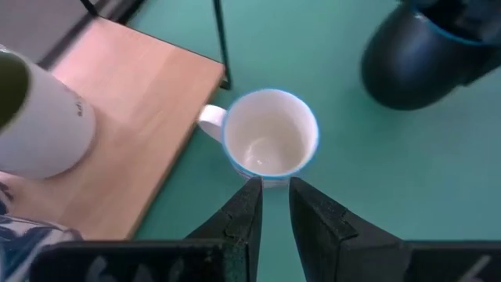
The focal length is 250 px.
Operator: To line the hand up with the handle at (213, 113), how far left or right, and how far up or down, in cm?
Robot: left 4.7 / up 0.1
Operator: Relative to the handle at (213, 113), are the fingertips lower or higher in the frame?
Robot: lower
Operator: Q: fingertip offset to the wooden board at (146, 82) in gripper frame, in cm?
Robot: left 13.9 / up 2.0 / forward 21.5
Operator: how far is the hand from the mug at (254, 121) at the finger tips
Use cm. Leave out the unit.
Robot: 14.8
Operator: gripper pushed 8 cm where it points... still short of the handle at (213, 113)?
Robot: yep
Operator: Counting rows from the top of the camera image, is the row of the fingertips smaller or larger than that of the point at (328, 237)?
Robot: smaller
